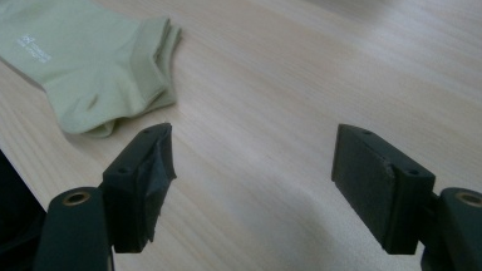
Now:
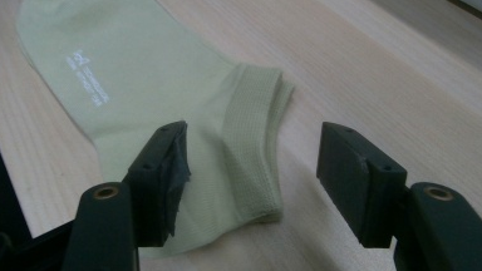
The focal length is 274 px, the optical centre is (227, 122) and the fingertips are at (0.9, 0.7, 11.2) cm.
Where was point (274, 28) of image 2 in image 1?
out of view
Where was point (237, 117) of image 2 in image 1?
[141, 49]
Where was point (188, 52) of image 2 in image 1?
[108, 21]
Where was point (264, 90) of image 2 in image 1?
[156, 30]
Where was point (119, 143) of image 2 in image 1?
[61, 82]
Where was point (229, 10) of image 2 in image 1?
out of view
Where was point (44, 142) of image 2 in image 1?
[5, 96]
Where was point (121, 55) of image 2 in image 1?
[58, 31]
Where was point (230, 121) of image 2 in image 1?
[135, 50]
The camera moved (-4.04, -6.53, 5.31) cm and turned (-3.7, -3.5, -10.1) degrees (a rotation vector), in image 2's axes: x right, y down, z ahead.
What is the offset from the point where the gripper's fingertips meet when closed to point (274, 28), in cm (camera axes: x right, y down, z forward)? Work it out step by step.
Same point in image 1: out of view, so can't triangulate
Estimated depth ~ 15.9 cm
Right of the camera = (x - centre x) * depth / focal length = (274 - 227) * 15.9 / 274 = 2.7 cm
Down from the camera = (y - centre y) * depth / focal length = (28 - 122) * 15.9 / 274 = -5.5 cm
Offset = (right, down, depth) - fingertips = (2.7, -5.5, 15.9) - (0.9, 0.7, 11.2) = (1.8, -6.2, 4.7) cm
Between the fingers? no
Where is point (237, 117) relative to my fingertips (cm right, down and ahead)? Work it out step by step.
Same point in image 1: (141, 49)
Lens distortion: small
With the camera's turn undone = (141, 49) rotated by (3.7, 3.5, 10.1) degrees = (173, 18)
Disparity in y = 18 - 117 = -99 px
Pixels from centre = 18 - 122 = -104 px
Depth = (focal length * move down - pixels from centre * move ahead) / disparity = (274 * (-6.53) - (-104) * 5.31) / (-99) = (-1789.22 - (-552.24)) / (-99) = -1236.98 / (-99) = 12.5 cm
Right of the camera = (x - centre x) * depth / focal length = (237 - 227) * 12.5 / 274 = 0.5 cm
Down from the camera = (y - centre y) * depth / focal length = (117 - 122) * 12.5 / 274 = -0.2 cm
Offset = (right, down, depth) - fingertips = (0.5, -0.2, 12.5) - (0.9, 0.7, 11.2) = (-0.4, -0.9, 1.3) cm
Between the fingers? maybe
